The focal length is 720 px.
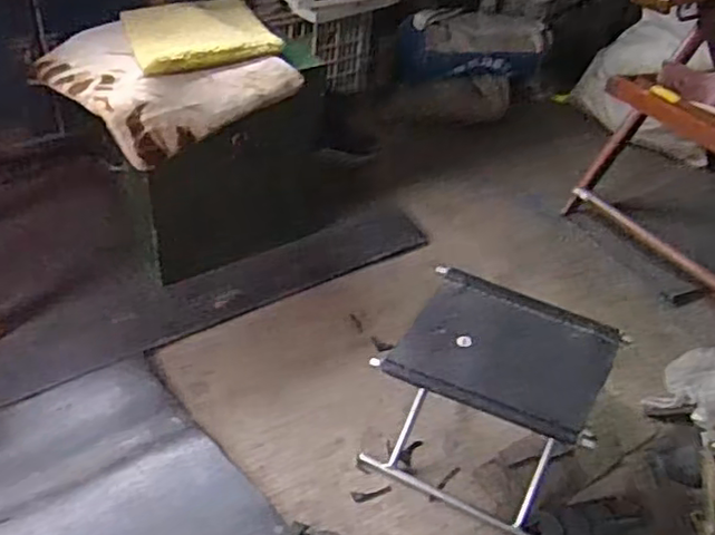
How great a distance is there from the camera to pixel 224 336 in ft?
4.01

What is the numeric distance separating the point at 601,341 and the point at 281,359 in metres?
0.50

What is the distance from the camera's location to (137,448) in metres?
1.01

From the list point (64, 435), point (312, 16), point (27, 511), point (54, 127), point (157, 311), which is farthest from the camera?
point (312, 16)

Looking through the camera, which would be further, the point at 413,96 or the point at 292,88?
the point at 413,96

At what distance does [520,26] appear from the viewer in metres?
1.64

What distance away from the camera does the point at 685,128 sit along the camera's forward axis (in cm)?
117.9

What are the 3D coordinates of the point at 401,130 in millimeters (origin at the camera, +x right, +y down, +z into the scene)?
(99, -312, 1644)

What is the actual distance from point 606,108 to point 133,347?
3.570 ft

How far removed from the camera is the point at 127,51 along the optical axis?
109.3 cm

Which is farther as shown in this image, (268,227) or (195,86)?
(268,227)

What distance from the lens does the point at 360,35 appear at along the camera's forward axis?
1.64 metres

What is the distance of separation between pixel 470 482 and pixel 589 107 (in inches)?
37.45

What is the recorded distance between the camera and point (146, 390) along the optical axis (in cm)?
110.9

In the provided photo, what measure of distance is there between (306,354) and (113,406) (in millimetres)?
310

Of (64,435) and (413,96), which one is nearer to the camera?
(64,435)

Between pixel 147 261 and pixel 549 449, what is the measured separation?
716 mm

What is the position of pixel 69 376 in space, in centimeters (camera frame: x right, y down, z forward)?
(-45.2, 17.1, 111.8)

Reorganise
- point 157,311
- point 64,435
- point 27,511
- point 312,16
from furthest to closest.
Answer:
point 312,16 → point 157,311 → point 64,435 → point 27,511

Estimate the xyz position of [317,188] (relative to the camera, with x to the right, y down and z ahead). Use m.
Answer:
(-0.071, -0.139, 1.269)

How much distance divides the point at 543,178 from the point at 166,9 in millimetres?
801

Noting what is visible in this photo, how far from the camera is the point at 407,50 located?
160.6 cm

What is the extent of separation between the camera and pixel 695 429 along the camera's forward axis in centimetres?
95.9
